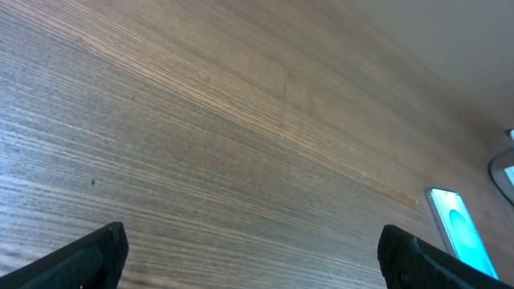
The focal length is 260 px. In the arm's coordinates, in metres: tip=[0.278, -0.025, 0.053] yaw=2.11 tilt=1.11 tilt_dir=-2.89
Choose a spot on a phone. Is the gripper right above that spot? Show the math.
Phone: at (461, 237)
Spot straight below the gripper: (194, 262)
Offset right in the picture ≈ 0.309 m
Offset up in the picture ≈ 0.051 m
Picture right, in the arm's axes = (cos(yaw), sin(yaw)) = (cos(2.11), sin(2.11)) = (-0.513, 0.858)
Picture up, in the arm's axes = (-sin(yaw), cos(yaw)) = (-0.858, -0.513)
Move = offset right * picture right + offset up * picture up = 0.309 * (-0.513, 0.858) + 0.051 * (-0.858, -0.513) = (-0.202, 0.239) m
Target = tip + move = (0.278, -0.025) + (-0.202, 0.239) = (0.076, 0.214) m
Length of the move = sqrt((-0.202)^2 + 0.239^2) = 0.313 m
Lined up (within 0.02 m)? 0.313 >= 0.02, so no
